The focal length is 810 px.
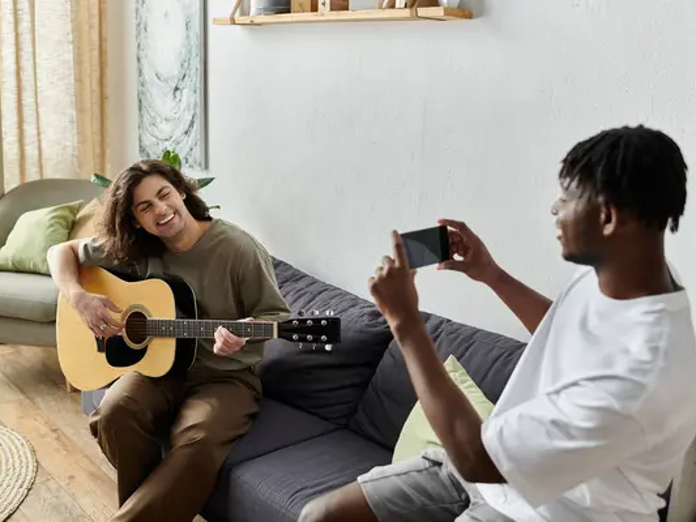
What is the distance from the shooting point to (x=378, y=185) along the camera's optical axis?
105 inches

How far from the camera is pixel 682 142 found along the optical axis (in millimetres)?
1853

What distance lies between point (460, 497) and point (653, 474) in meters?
0.47

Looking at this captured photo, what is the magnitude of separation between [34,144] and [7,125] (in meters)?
0.15

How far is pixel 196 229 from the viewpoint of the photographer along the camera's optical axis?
237 centimetres

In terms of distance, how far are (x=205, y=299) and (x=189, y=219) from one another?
0.79 ft

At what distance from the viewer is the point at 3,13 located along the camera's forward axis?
3962mm

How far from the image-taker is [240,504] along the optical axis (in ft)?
6.53

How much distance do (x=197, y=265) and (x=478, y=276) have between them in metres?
1.05

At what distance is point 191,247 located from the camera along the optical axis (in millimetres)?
2347

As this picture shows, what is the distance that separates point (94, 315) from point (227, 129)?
1313 millimetres

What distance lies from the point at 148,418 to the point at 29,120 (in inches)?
97.3

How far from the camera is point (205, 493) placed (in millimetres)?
2049

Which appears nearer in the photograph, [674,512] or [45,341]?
[674,512]

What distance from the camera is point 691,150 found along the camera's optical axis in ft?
6.03

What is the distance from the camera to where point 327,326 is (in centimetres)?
218

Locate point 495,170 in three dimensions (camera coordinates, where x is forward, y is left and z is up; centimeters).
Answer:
(228, -42, 26)

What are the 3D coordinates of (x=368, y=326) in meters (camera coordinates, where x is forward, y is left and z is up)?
(2.40, -0.06, -0.20)

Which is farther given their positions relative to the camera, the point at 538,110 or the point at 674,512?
the point at 538,110

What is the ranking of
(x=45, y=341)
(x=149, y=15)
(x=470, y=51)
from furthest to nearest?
(x=149, y=15) → (x=45, y=341) → (x=470, y=51)

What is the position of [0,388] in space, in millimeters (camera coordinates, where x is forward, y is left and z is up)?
(3375, 1435, -526)

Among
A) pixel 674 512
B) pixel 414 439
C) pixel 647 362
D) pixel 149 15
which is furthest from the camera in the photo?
pixel 149 15

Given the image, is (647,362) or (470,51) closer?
(647,362)
